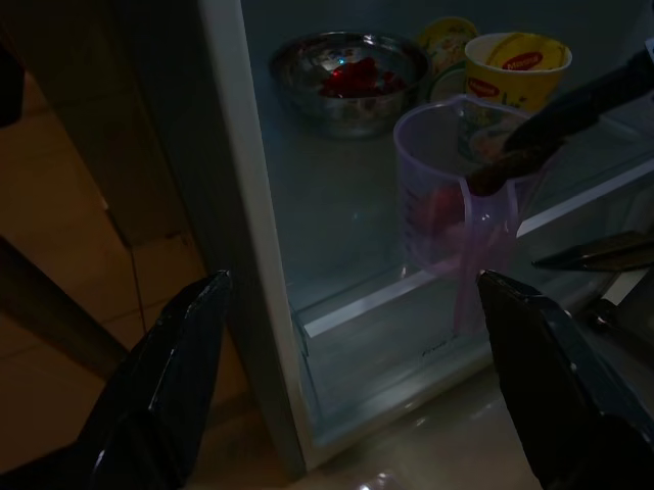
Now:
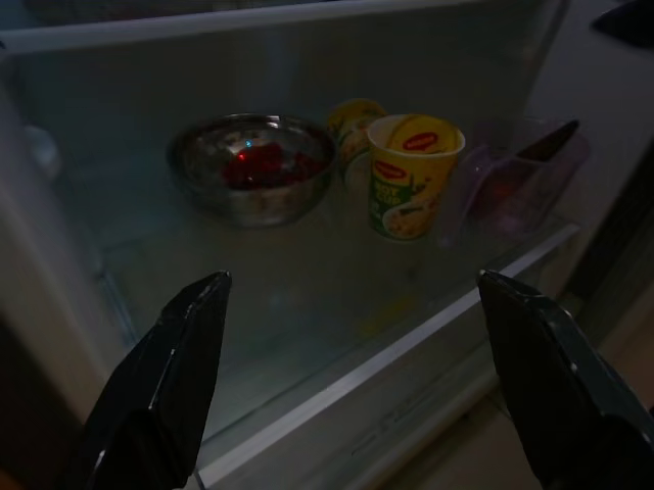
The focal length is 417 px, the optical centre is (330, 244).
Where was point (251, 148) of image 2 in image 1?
[345, 65]
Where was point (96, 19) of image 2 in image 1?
out of view
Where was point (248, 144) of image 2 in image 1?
[342, 62]
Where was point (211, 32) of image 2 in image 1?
out of view
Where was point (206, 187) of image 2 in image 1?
[303, 99]
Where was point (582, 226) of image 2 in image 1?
out of view
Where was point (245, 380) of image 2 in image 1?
[331, 272]
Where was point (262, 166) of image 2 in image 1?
[354, 84]
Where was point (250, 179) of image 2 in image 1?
[340, 95]
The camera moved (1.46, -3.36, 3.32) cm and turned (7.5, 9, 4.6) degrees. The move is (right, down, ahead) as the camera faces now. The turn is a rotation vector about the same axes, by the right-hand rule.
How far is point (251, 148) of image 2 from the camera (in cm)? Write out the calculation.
Match in image 1: (345, 65)
Lens distortion: small
With the camera's turn undone = (345, 65) rotated by (-7.5, -9, -4.6) degrees = (268, 127)
Parallax in y = 127 - 148 = -21 px
Pixels from centre = 127 - 244 = -117 px
Depth = (focal length · move down - pixels from centre · move ahead) / parallax = (417 · (-3.36) - (-117) · 3.32) / (-21) = (-1401.12 - (-388.44)) / (-21) = -1012.68 / (-21) = 48.2 cm
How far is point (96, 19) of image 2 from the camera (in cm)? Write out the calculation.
Match in image 1: out of view, so can't triangulate
Depth ≈ 22.9 cm
